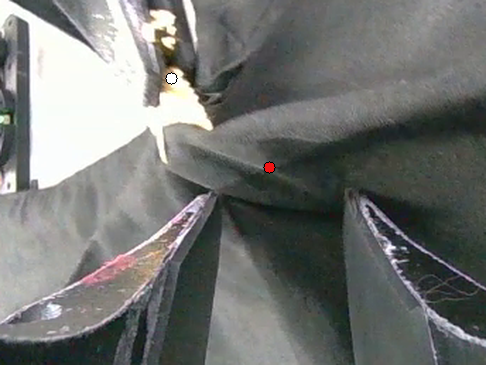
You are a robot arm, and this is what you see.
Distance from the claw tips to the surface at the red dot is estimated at 32 millimetres.
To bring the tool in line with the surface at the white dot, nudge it left.
